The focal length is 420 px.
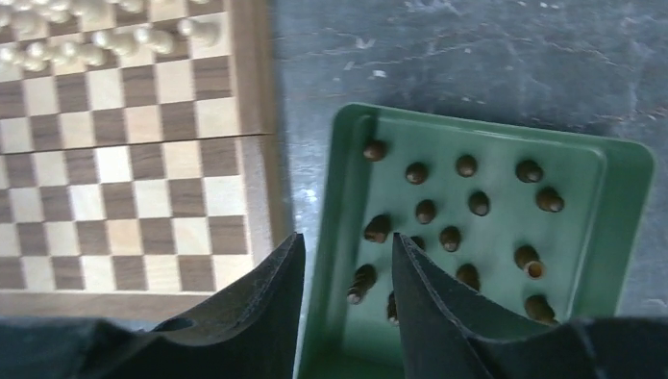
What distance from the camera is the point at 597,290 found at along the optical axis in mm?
254

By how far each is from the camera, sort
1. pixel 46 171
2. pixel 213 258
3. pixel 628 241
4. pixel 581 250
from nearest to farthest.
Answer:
pixel 628 241 < pixel 581 250 < pixel 213 258 < pixel 46 171

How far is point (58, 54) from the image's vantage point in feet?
1.079

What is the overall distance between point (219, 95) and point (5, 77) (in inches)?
7.55

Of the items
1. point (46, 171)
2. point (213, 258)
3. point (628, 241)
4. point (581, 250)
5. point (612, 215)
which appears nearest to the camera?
point (628, 241)

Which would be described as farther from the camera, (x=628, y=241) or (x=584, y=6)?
(x=584, y=6)

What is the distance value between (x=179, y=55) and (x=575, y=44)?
276 mm

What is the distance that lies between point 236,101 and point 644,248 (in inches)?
11.86

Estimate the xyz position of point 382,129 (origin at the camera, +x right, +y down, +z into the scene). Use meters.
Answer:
(0.036, -0.044, 0.304)

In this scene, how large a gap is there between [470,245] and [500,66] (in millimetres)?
128

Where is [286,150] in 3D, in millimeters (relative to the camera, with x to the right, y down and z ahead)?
(-36, -30, 324)

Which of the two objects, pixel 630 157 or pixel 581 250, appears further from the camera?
pixel 581 250

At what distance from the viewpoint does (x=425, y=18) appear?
0.288 meters

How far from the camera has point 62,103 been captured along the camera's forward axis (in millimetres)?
338

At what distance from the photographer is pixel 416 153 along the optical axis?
300 mm

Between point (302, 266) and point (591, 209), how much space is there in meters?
0.234

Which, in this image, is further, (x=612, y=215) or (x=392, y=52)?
(x=392, y=52)

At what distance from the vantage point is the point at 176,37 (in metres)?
0.307

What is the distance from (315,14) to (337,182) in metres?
0.126

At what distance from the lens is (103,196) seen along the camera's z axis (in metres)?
0.339

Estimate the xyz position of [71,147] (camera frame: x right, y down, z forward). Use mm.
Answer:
(-210, -34, 341)

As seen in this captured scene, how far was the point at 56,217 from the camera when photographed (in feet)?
1.160

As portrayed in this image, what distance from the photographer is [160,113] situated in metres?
0.318
